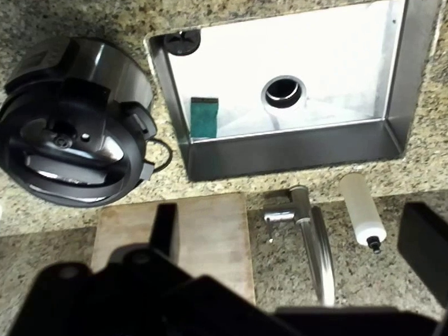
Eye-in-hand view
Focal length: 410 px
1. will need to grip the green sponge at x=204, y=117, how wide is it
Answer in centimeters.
The green sponge at x=204, y=117: about 6.4cm.
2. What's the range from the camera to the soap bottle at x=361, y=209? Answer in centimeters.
Somewhere near 94.4cm.
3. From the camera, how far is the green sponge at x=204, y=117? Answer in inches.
The camera is 38.2in from the green sponge at x=204, y=117.
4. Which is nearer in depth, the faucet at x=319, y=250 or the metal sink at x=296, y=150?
The faucet is nearer.
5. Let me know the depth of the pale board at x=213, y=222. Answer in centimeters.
Estimated at 97.5cm.
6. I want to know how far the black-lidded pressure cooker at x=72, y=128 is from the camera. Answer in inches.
It's about 22.7in away.
